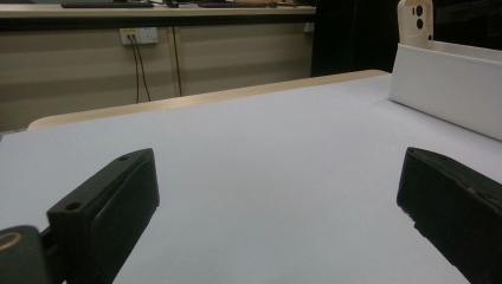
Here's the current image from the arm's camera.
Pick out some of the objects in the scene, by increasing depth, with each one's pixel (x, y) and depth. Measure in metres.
- white box: [459, 84], 0.347 m
- white power outlet: [141, 34], 1.244 m

